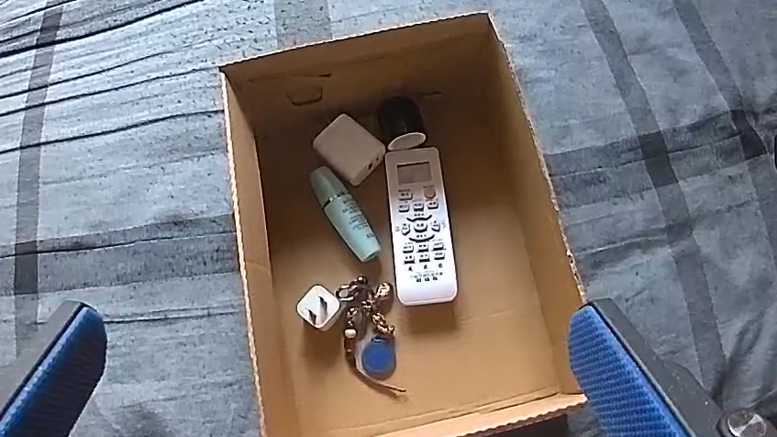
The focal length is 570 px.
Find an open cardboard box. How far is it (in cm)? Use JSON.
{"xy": [528, 157], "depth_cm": 39.7}
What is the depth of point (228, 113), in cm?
41.5
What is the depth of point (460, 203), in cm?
47.5
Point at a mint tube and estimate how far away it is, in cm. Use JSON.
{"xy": [345, 215], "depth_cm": 45.9}
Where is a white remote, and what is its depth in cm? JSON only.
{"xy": [421, 227], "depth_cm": 45.1}
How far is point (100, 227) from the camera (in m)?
0.504
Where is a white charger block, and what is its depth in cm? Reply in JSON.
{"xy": [348, 146], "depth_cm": 48.4}
